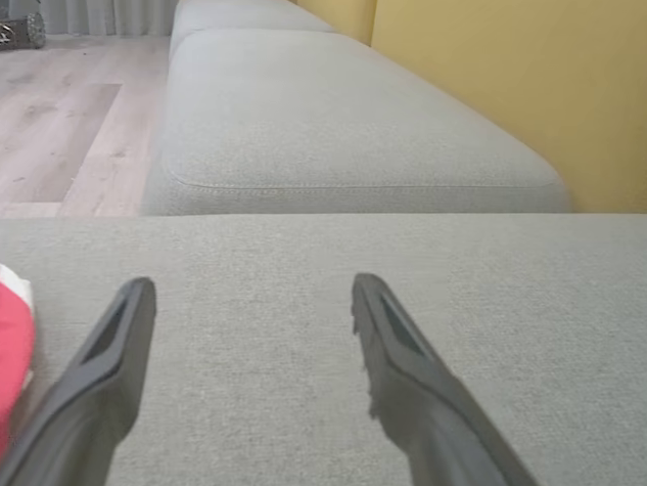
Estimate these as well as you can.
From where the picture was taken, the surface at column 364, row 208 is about 626 millimeters away.
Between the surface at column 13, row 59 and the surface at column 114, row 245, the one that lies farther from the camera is the surface at column 13, row 59.
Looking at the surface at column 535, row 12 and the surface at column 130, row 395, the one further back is the surface at column 535, row 12.
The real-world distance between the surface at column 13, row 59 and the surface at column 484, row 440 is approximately 3144 millimeters.
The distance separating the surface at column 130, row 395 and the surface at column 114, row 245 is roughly 326 millimeters.
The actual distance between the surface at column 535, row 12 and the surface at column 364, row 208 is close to 491 millimeters.
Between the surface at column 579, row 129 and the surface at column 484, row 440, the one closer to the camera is the surface at column 484, row 440.
